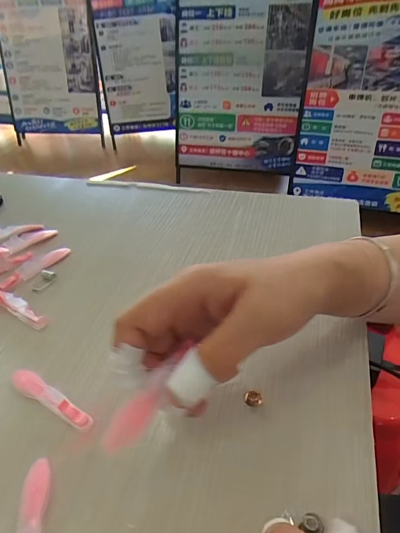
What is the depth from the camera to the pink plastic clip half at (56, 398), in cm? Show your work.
Edge pixels: (14, 372), (89, 429)
True span across the line of sight ≈ 6.4 cm
Span in pixels = √((89 - 14)² + (429 - 372)²) = 94 px
Focal length ≈ 390 px
Distance from the camera = focal length × true span / span in pixels = 390 × 6.4 / 94 = 26.6 cm
